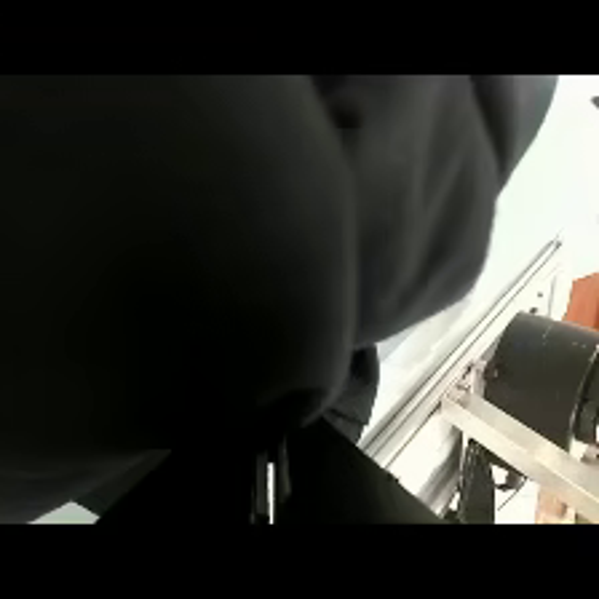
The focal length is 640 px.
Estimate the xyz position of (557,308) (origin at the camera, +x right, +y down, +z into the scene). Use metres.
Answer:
(0.298, -0.001, 0.687)

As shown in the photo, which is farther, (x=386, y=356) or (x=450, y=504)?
(x=450, y=504)

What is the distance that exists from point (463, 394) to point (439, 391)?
0.02 meters

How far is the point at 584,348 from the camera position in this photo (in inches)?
19.72

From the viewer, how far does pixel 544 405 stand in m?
0.50

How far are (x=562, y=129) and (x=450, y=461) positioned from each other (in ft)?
1.01

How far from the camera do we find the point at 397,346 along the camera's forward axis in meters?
0.43

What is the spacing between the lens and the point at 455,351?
51.6 cm

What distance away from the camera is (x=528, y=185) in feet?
1.76

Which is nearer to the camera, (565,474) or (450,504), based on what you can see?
(565,474)

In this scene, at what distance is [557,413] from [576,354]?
0.05 metres

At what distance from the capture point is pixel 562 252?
2.159ft

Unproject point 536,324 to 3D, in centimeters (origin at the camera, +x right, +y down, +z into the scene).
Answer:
(21.7, 1.3, 54.2)

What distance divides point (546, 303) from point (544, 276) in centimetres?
3.2

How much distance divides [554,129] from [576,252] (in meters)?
0.22

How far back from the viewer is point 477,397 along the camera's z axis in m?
0.50

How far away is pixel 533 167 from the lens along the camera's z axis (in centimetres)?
53.2

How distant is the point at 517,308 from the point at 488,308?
0.129 feet

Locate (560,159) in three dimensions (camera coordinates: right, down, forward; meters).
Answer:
(0.255, -0.137, 0.582)

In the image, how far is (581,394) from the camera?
19.04 inches
